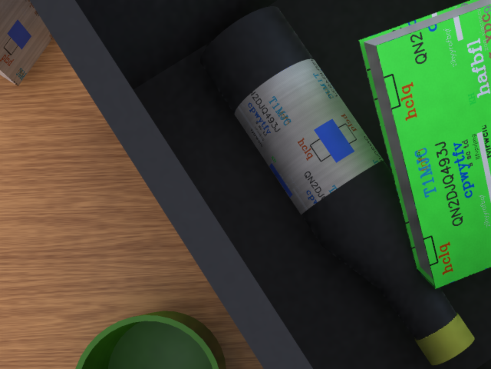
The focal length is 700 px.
depth from camera for the bottle at pixel <328, 169>
(in inches) Return JSON.
=> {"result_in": 15.8}
Can you tell how far point <321, 227> is from the camera? (in inches) Return JSON.
=> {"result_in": 16.2}
What's the z-distance of point <357, 308> from the camera? (in inches) Return JSON.
=> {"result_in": 17.7}
Find the distance between point <295, 48> and the camera. (in inches) Return JSON.
=> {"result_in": 16.6}
Find the real distance, not the image one, between the bottle at pixel <328, 169> and point <464, 287>. (in inches) Return JSON.
=> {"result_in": 5.1}
Guess how far point <464, 287> is from the lens. (in inches) Return JSON.
=> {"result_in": 17.8}
